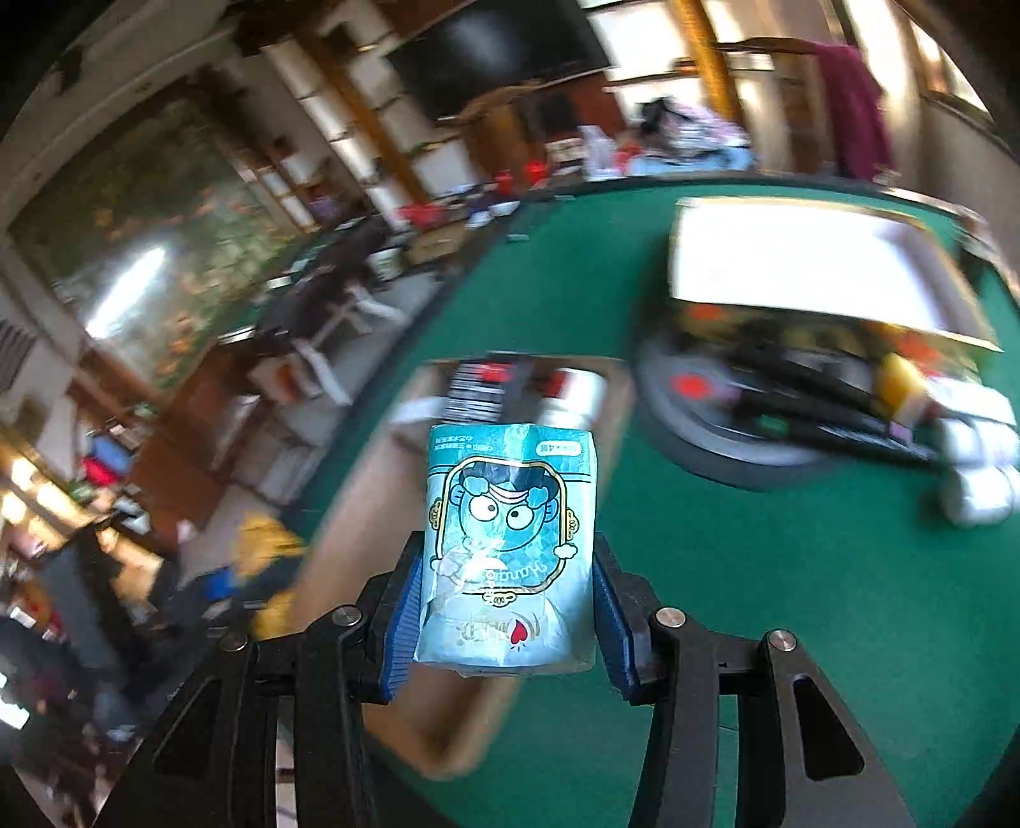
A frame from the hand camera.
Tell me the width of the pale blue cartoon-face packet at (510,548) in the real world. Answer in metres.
0.048 m.
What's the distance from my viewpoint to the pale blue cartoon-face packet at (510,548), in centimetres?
10.5 cm.
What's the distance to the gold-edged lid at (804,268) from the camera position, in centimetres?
26.3 cm.
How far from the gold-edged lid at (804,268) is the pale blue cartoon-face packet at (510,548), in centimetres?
37.5 cm.
